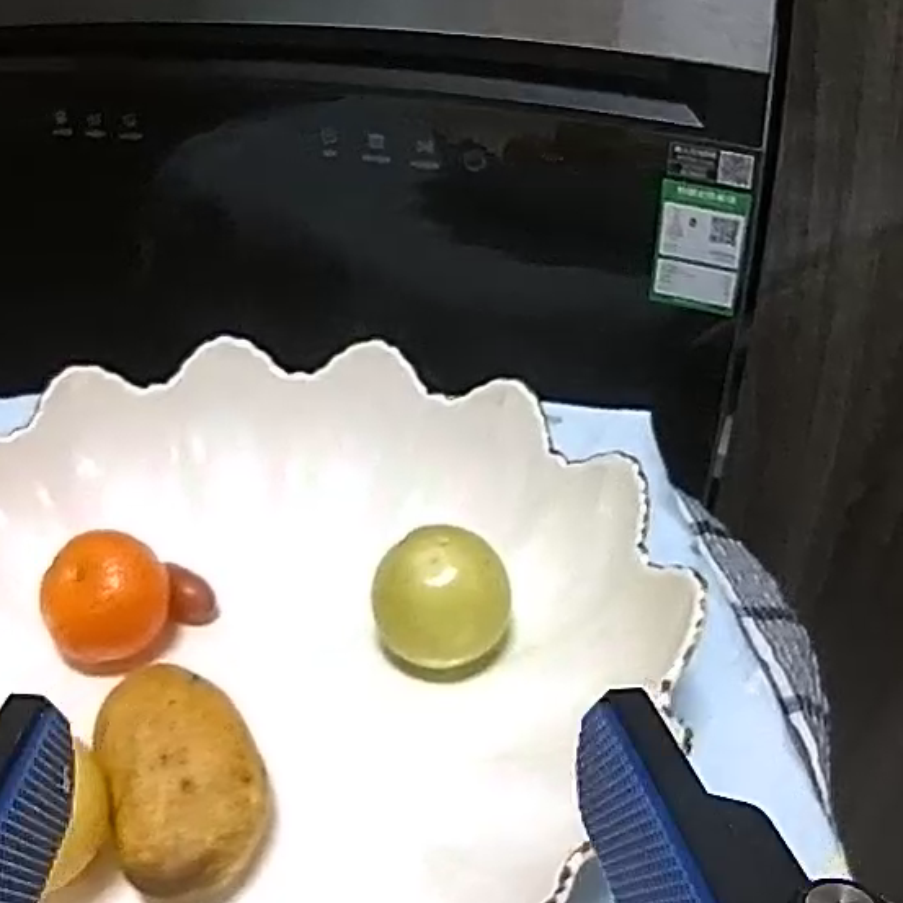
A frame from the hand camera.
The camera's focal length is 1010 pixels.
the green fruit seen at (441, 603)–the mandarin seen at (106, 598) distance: 11 cm.
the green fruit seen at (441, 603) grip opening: 5 cm.
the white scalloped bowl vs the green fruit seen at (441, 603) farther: The green fruit.
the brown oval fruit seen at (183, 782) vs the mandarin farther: The mandarin.
